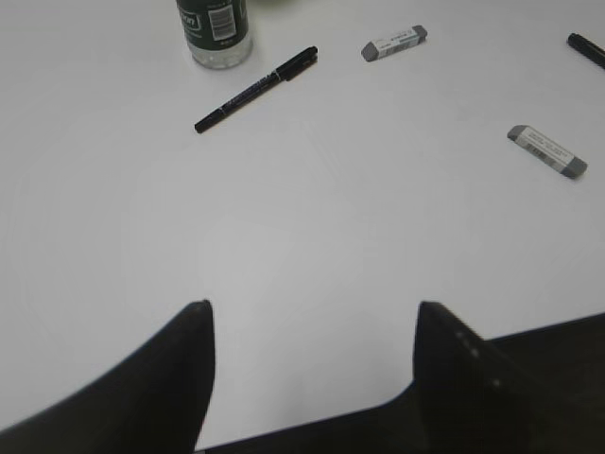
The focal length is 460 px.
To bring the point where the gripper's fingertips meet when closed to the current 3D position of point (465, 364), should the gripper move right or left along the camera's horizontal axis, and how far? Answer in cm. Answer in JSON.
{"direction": "right", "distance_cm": 2.8}

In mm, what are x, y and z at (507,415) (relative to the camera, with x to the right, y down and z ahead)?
(31, 31, 70)

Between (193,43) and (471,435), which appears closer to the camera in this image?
(471,435)

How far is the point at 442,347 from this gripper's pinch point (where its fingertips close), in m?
0.036

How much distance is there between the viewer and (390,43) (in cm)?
44.8

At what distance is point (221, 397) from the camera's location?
31.1 centimetres

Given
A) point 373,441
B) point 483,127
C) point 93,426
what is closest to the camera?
point 93,426

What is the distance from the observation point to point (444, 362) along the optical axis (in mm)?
96

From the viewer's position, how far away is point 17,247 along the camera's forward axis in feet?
1.186

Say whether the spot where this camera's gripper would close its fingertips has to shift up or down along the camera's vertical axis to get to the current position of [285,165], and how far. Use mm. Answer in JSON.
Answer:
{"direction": "up", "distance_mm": 70}

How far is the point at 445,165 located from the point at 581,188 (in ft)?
0.361

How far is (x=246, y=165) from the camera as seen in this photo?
39.6 cm

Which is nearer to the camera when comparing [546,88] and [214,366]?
[214,366]

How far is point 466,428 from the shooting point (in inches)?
3.35

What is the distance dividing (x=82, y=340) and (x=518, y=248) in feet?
1.076

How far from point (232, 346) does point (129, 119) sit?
225 millimetres

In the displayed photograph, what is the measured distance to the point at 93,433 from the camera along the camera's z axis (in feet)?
0.213

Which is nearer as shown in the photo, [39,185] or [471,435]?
[471,435]

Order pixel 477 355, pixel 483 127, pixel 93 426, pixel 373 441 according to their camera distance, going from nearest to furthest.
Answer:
pixel 93 426 < pixel 477 355 < pixel 373 441 < pixel 483 127

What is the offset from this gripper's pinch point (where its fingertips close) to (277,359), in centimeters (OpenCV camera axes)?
(-2.0, 7.2, 20.1)

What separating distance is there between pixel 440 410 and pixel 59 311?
0.316 m

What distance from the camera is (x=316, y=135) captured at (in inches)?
16.16

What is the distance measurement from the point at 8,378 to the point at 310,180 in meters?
0.258

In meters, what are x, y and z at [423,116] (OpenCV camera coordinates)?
(0.108, -0.084, 0.420)

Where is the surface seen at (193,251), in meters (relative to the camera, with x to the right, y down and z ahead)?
(-0.085, 0.032, 0.360)

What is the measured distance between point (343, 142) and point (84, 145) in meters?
0.225

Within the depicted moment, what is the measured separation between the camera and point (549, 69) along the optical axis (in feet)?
1.461
